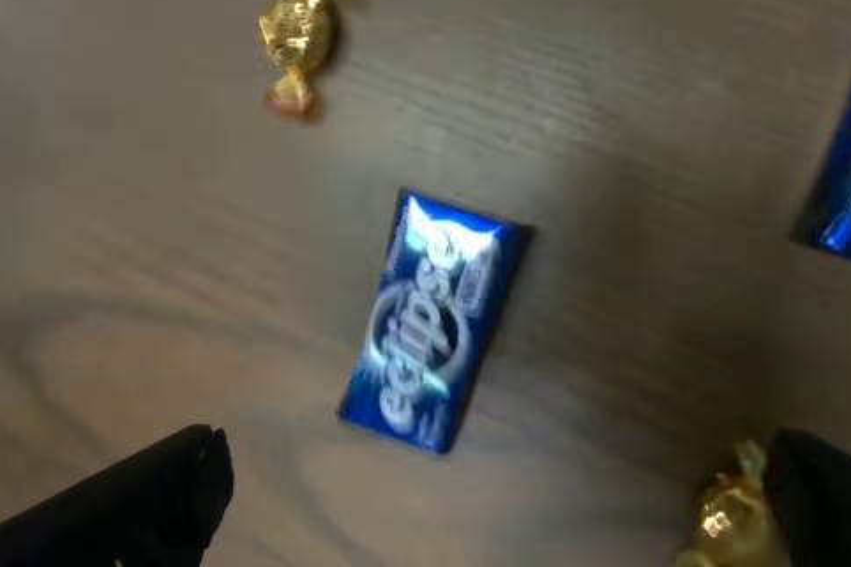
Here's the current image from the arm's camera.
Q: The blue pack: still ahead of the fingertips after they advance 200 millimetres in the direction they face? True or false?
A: false
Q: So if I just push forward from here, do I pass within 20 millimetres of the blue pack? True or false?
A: false
